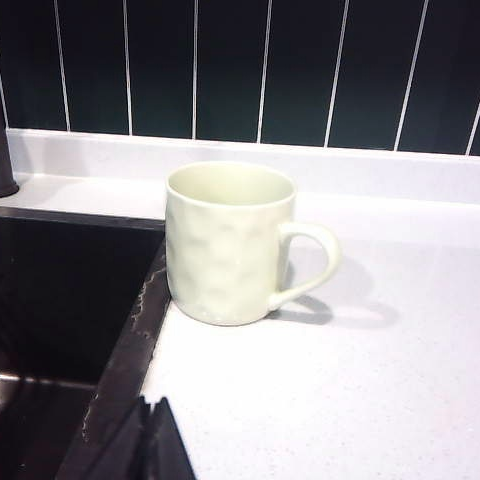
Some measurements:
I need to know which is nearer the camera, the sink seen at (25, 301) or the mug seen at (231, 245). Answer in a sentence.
Between the sink seen at (25, 301) and the mug seen at (231, 245), the one that comes first in depth is the mug.

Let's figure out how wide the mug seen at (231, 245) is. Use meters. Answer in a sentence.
The estimated width of the mug seen at (231, 245) is 0.111 m.

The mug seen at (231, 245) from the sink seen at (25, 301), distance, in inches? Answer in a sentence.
The direct distance between the mug seen at (231, 245) and the sink seen at (25, 301) works out to 11.9 in.

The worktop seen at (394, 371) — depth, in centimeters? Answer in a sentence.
The distance between the lens and the worktop seen at (394, 371) is 27.8 cm.

